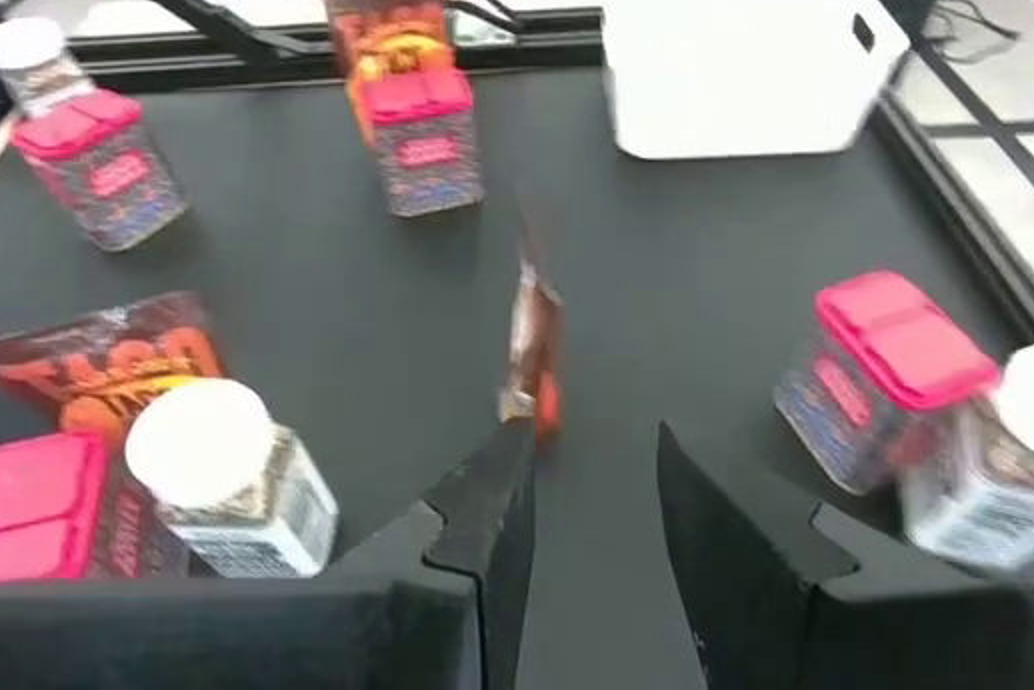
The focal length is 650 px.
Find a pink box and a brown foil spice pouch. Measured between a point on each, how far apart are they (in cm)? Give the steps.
Pink box: at (53, 517), depth ~ 23.1 cm
Brown foil spice pouch: at (93, 367), depth ~ 24.5 cm
Difference in the image plane ~ 5.3 cm
Depth difference = 24.5 - 23.1 = 1.4 cm
Distance = sqrt(difference in the image plane**2 + depth difference**2) = sqrt(5.3**2 + 1.4**2) = 5.5 cm
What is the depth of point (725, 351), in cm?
37.3
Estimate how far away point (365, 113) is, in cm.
41.2
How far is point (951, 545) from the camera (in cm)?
27.6
